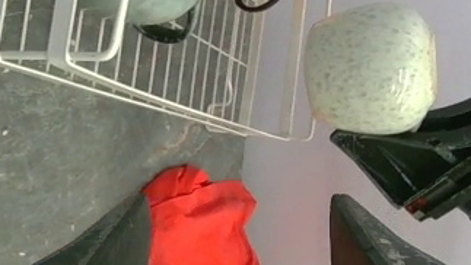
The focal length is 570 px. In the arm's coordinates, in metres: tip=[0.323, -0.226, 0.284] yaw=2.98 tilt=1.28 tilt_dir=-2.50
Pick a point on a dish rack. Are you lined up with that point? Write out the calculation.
Dish rack: at (35, 29)
Where the gripper would land if lowered vertically: left of the image
Gap right in the image ≈ 0.216 m
Gap up in the image ≈ 0.066 m
Image right, in the arm's axes = (cos(yaw), sin(yaw)) = (cos(2.98), sin(2.98)) = (-0.987, 0.161)
Image up, in the arm's axes = (-sin(yaw), cos(yaw)) = (-0.161, -0.987)
Move = gap right × image right + gap up × image up = 0.216 × (-0.987, 0.161) + 0.066 × (-0.161, -0.987) = (-0.224, -0.030) m
New position = tip + move = (0.323, -0.226) + (-0.224, -0.030) = (0.099, -0.256) m
Length of the move = √((-0.224)² + (-0.030)²) = 0.226 m
Lined up (within 0.02 m)? 0.226 ≥ 0.02, so no
